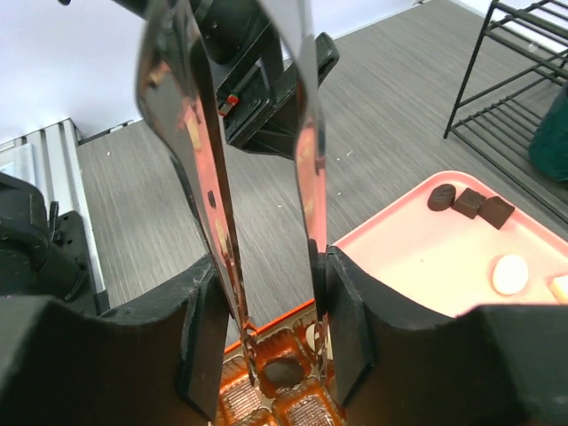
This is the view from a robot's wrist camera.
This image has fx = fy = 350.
Looking through the camera, the point at column 487, row 20 is about thirty-two centimetres away.
The distance from the point at column 110, row 50 to the round dark chocolate at column 284, row 370 is fifty-three centimetres.
The point at column 83, row 250 lies at a distance from the point at column 78, row 382 of about forty-two centimetres.
Along the camera's viewing axis, the round dark chocolate at column 284, row 370 is thirty-one centimetres out.
The depth of the point at column 323, row 30 is sixty-seven centimetres.
Relative to the camera, the point at column 78, row 382 sits at a depth of four centimetres.
